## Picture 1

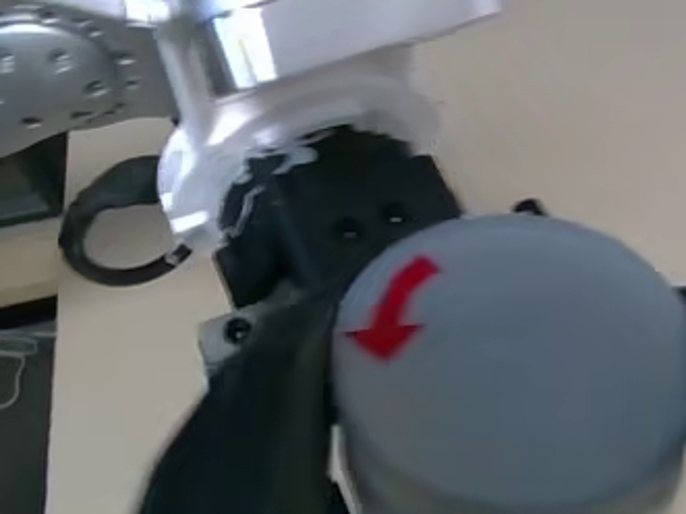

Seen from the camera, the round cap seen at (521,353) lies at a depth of 4.2 in.
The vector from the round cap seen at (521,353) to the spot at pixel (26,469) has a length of 45.8 in.
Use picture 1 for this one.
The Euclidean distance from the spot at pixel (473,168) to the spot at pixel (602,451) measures 15.6 in.
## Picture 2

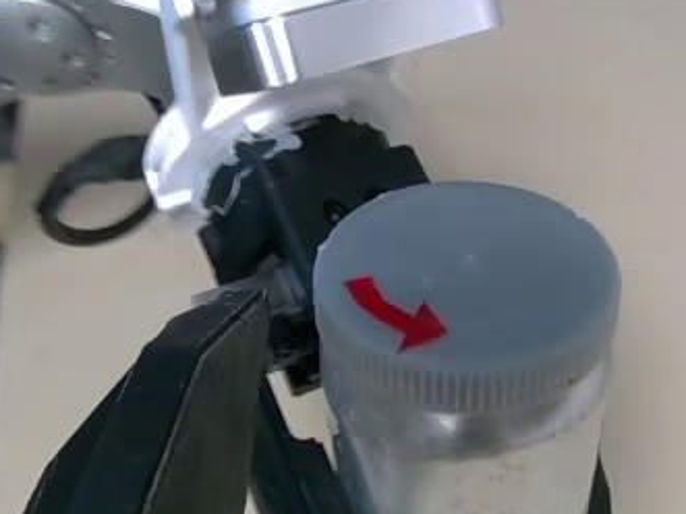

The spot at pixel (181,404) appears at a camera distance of 3.7 in.
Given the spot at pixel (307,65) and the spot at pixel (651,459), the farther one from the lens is the spot at pixel (651,459).
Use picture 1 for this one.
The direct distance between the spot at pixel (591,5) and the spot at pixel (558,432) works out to 23.5 in.
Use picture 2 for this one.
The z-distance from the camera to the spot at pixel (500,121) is 18.5 in.
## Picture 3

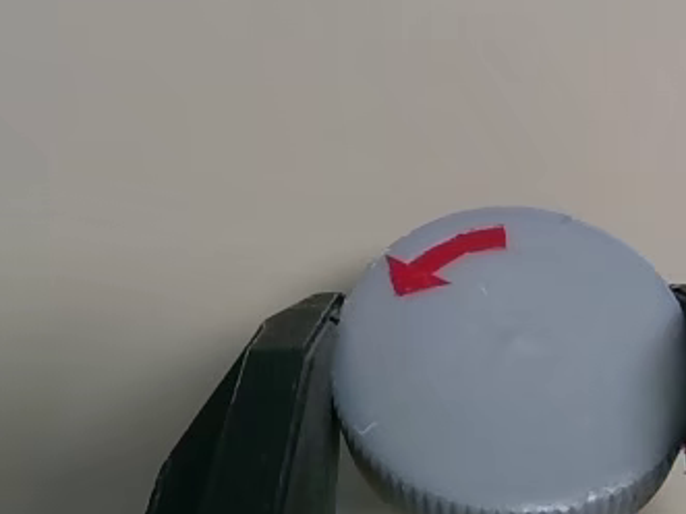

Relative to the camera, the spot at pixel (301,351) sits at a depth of 4.0 in.
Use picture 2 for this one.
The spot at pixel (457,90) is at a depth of 19.5 in.
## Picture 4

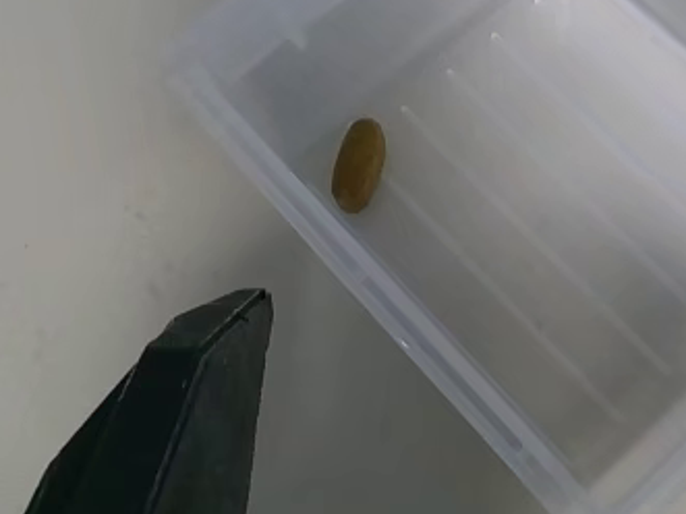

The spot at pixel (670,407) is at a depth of 5.9 in.
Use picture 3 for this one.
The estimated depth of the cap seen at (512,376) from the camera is 4.1 in.
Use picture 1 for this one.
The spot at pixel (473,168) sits 18.9 in from the camera.
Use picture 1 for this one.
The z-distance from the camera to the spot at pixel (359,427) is 4.1 in.
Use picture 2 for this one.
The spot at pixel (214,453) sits 4.0 in from the camera.
